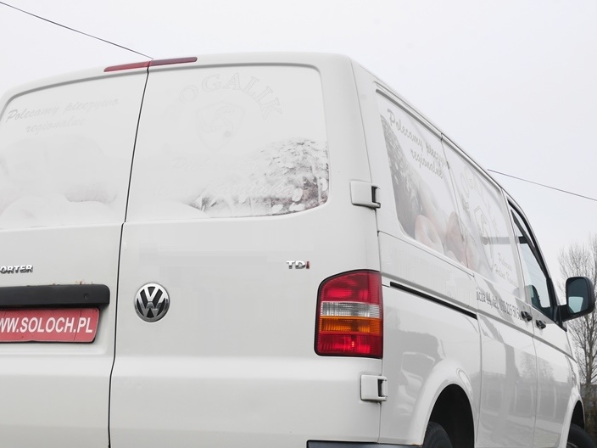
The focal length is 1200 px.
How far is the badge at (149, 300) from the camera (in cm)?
409.8
